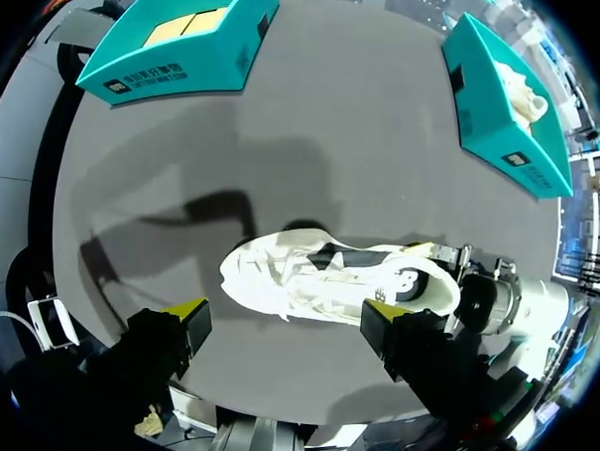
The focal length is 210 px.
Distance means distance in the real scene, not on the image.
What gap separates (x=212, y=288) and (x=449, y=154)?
1.490ft

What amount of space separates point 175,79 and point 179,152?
13.1cm

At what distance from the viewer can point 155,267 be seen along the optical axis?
296 millimetres

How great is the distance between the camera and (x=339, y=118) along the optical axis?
285mm

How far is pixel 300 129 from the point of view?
28.7cm

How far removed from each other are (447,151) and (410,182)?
109 mm

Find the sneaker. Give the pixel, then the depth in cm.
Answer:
[322, 282], 21.1 cm

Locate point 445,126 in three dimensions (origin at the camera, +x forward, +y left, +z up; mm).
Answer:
(281, -265, 178)

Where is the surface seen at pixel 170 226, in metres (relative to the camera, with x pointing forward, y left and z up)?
(0.293, 0.209, -0.002)

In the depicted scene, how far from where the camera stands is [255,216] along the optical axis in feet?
0.955

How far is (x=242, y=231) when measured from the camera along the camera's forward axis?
29.2cm

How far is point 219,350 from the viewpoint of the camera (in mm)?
298

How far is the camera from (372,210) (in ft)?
0.947

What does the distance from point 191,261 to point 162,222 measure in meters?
0.086

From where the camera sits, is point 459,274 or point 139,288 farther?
point 139,288

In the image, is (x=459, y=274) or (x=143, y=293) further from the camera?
(x=143, y=293)

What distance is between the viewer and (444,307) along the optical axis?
7.01 inches
